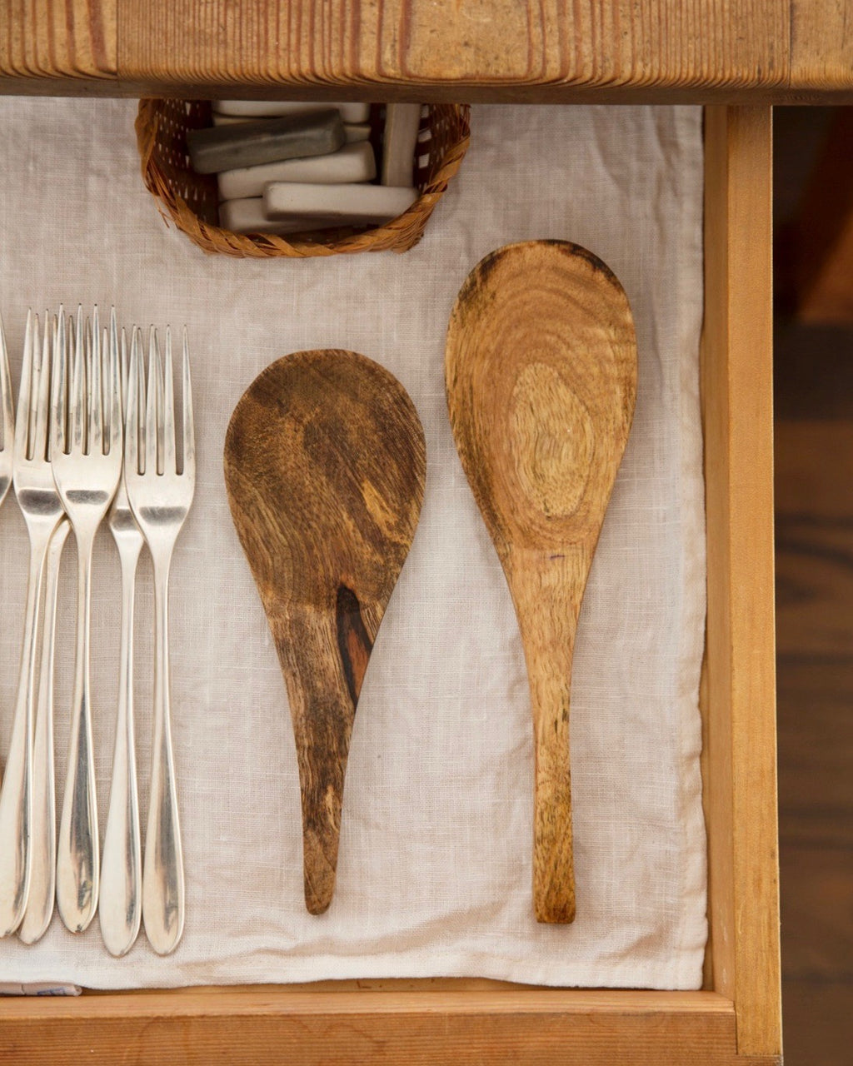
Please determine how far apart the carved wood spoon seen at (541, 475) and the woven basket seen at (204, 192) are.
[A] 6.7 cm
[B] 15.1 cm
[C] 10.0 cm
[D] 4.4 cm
[B] 15.1 cm
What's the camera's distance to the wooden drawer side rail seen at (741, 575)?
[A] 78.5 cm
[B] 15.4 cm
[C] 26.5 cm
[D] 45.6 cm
[D] 45.6 cm
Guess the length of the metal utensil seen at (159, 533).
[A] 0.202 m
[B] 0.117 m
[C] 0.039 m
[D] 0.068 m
[A] 0.202 m
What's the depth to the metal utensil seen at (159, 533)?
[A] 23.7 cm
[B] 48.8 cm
[B] 48.8 cm
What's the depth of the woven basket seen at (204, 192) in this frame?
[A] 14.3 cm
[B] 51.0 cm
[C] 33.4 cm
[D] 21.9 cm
[B] 51.0 cm
